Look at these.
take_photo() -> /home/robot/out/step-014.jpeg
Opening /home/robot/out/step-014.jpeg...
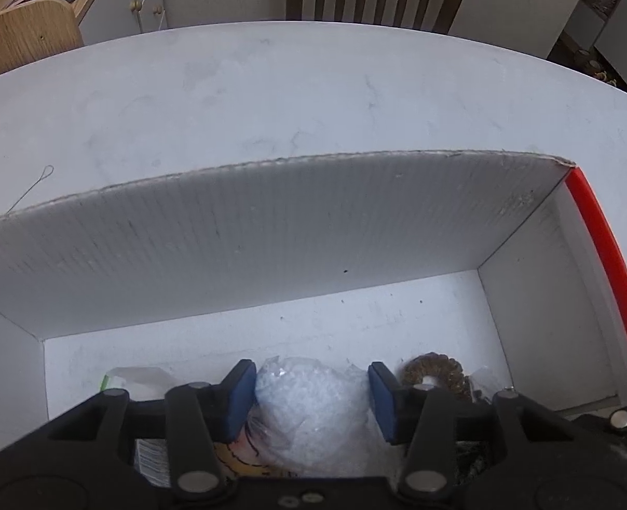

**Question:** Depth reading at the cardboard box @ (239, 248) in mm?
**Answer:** 153 millimeters

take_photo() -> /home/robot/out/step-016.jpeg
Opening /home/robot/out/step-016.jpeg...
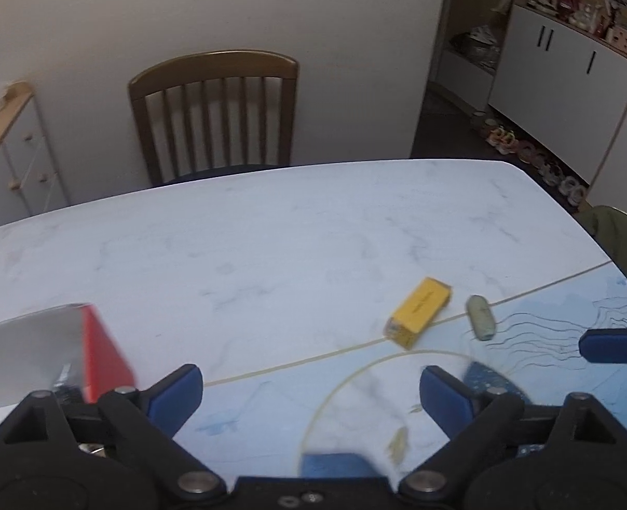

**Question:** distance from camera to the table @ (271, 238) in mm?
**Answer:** 449 millimeters

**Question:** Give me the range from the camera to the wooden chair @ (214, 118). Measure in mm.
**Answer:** 1031 millimeters

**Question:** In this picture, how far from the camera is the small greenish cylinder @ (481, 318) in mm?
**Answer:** 368 millimeters

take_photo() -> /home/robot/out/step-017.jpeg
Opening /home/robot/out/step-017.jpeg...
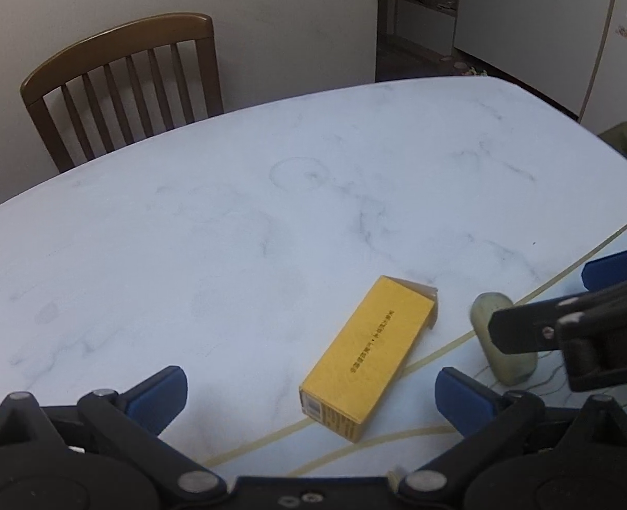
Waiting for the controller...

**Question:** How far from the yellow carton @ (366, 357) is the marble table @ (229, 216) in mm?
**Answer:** 149 millimeters

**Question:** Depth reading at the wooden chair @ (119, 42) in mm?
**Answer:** 664 millimeters

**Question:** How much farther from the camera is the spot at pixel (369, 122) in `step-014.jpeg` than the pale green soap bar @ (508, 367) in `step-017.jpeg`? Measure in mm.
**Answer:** 116 millimeters

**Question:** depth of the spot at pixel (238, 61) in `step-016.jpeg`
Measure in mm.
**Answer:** 897 millimeters

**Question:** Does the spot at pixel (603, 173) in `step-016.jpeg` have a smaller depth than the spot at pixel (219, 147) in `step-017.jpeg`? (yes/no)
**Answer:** no

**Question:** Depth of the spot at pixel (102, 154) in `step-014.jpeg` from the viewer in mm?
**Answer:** 248 millimeters

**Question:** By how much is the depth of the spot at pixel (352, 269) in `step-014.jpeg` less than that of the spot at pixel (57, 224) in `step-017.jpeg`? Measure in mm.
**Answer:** 77 millimeters

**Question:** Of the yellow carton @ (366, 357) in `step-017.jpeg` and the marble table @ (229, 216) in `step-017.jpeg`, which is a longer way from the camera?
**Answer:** the marble table

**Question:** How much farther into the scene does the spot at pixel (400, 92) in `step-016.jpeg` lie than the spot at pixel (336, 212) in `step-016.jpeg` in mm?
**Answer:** 767 millimeters

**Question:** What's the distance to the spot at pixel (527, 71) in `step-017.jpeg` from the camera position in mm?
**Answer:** 1731 millimeters

